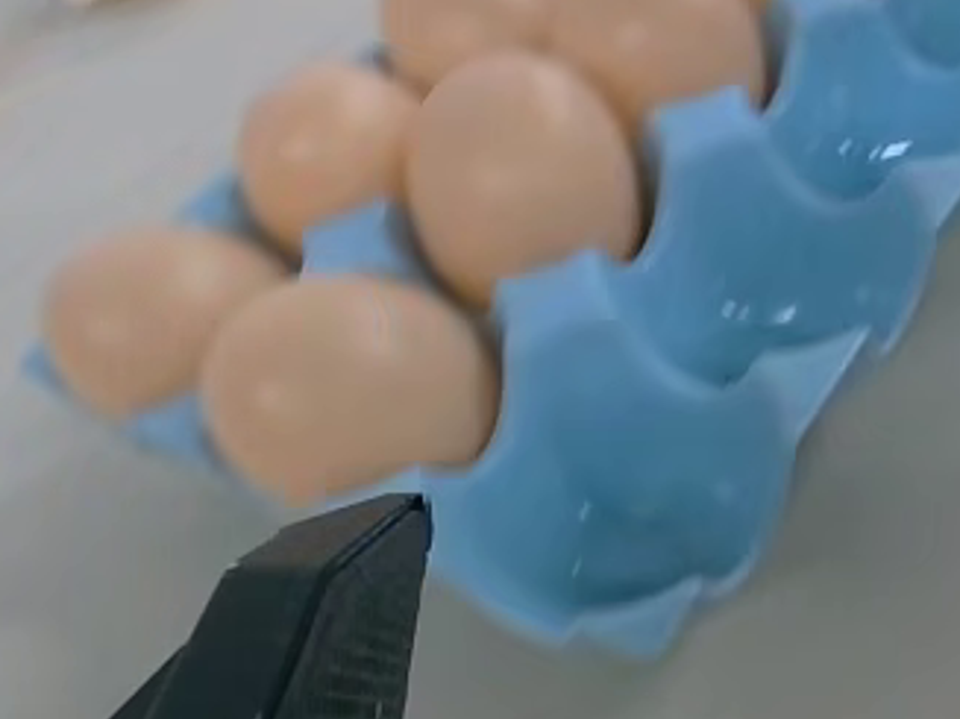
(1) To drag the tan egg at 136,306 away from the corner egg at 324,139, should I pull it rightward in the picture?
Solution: no
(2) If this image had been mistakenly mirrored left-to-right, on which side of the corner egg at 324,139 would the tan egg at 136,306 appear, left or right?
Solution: right
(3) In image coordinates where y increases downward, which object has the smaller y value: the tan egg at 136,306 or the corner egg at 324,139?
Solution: the corner egg
